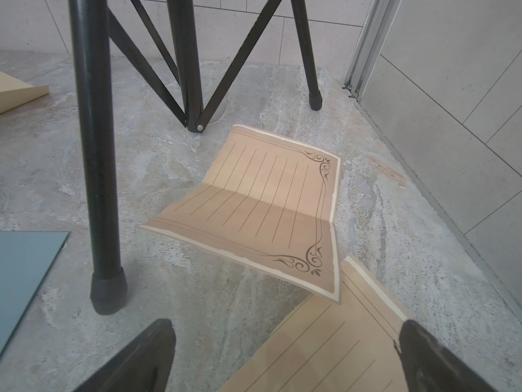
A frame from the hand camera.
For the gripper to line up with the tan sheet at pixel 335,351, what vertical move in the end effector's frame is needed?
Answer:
6.7 centimeters down
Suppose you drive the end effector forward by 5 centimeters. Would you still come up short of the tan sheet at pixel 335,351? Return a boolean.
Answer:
False
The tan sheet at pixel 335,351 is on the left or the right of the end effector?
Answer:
Right
